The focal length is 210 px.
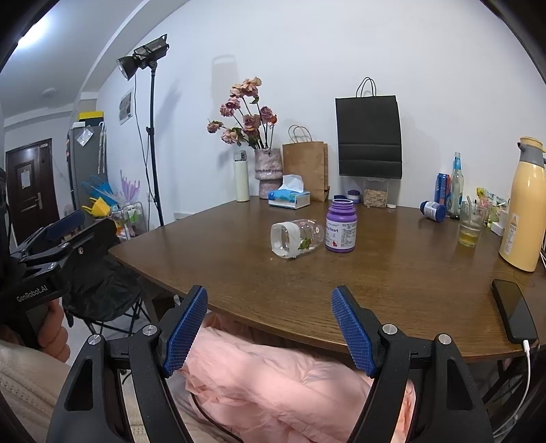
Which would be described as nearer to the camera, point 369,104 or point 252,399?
point 252,399

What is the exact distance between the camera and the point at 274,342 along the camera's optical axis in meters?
0.31

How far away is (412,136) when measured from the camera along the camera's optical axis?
26.01 inches

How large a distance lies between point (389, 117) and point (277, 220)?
562mm

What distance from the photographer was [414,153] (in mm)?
683

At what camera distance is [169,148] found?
1350 mm

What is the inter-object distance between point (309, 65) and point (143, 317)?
5.419 ft

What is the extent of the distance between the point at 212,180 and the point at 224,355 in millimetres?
1159

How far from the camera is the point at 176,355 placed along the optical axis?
66 millimetres

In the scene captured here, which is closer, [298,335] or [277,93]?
[298,335]

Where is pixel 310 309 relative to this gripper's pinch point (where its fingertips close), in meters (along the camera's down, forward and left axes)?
(0.063, 0.121, -0.050)

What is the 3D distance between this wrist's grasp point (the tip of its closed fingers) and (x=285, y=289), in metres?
0.18

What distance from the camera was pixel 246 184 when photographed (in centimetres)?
93.4

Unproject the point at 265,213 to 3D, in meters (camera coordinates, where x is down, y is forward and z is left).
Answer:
(-0.060, 0.722, 0.014)

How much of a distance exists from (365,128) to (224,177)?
0.82m

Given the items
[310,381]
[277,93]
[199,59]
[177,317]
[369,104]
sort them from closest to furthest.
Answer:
[177,317], [310,381], [369,104], [277,93], [199,59]

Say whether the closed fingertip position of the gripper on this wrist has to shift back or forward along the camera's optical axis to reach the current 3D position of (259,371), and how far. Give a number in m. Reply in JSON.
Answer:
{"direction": "forward", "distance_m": 0.074}

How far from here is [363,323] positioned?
7.7cm

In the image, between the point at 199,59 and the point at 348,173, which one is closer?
the point at 348,173

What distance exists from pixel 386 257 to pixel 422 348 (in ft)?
1.13

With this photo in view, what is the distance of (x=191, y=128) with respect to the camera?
1.20 m

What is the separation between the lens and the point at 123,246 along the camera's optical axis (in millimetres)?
485

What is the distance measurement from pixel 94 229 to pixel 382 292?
0.34 metres

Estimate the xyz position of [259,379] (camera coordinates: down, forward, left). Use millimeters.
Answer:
(167, 193, 11)

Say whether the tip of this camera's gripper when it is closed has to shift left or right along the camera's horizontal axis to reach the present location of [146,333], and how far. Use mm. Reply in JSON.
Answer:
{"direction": "left", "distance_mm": 52}

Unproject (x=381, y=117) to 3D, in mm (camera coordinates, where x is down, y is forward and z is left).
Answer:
(-418, 607, -407)

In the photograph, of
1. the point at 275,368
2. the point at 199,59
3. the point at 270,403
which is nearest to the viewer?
the point at 270,403
